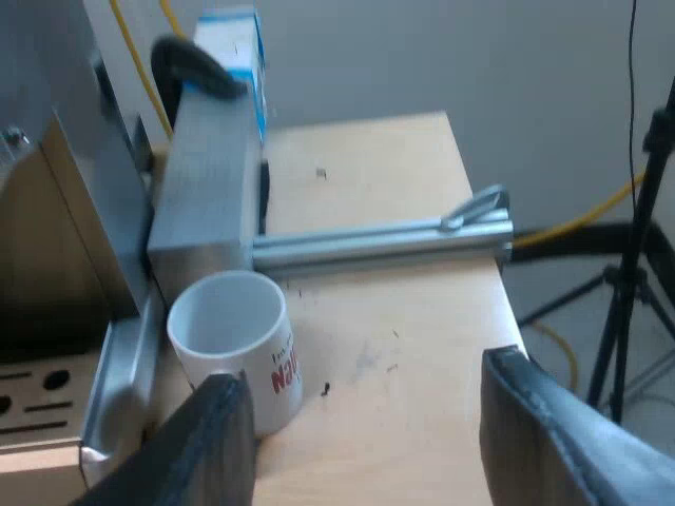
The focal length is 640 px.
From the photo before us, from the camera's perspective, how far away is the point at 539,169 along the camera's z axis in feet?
4.853

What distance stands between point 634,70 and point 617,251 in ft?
1.575

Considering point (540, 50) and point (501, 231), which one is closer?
point (501, 231)

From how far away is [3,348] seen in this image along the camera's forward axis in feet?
1.599

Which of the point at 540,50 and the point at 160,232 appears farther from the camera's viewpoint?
the point at 540,50

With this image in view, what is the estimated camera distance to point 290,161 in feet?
2.463

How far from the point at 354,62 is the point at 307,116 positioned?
15.1cm

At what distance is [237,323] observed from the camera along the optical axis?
495 millimetres

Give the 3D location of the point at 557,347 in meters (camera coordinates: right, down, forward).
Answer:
(0.478, 0.189, 1.475)

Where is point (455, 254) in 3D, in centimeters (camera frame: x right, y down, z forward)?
(10.0, -0.9, 59.8)

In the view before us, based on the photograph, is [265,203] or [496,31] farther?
[496,31]

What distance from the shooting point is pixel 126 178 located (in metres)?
0.521

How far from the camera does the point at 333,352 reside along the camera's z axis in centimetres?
53.3

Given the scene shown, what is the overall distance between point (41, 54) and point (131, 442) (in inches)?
10.15

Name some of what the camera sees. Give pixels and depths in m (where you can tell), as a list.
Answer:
- white mug [234, 339]: 0.506 m
- tripod [633, 264]
- wooden table [401, 316]: 0.558 m

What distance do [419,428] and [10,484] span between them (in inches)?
10.89

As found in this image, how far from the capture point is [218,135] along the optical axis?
0.652 metres

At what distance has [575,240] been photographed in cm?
163.3
